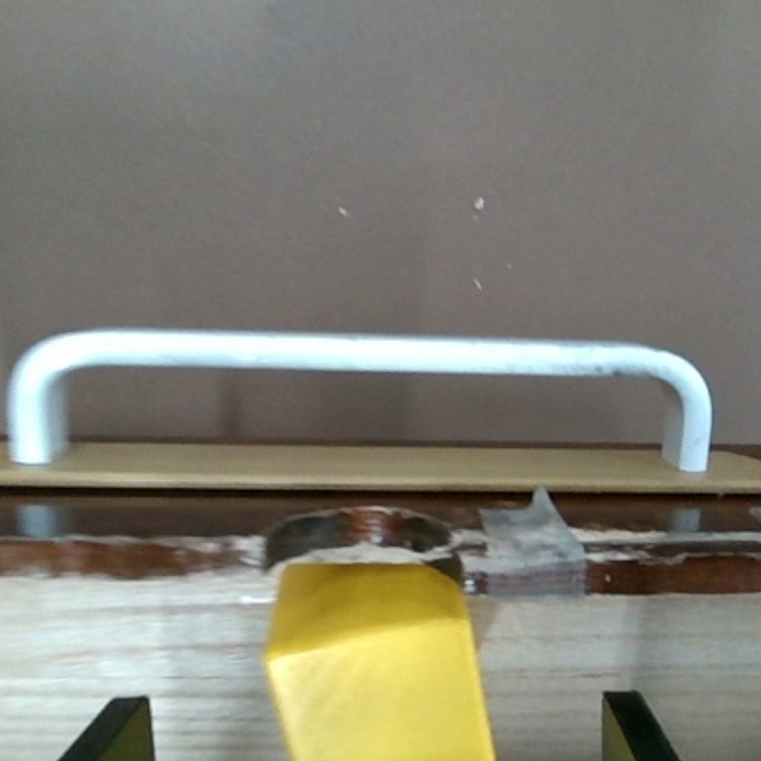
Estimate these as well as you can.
Q1. If this photo were flipped horizontally, which side of the yellow block at 374,677 would the white handle at 38,402 appear on, right or left?
Options: right | left
A1. right

Q2. Does a leftward nudge carry the white handle at 38,402 away from the centre or toward the centre of the image?
Options: away from the centre | toward the centre
A2. away from the centre

